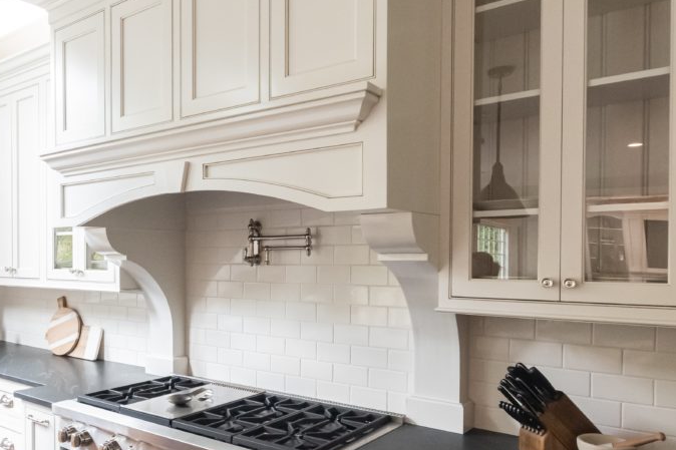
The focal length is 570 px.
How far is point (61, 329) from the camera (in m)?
3.451
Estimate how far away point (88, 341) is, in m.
3.316
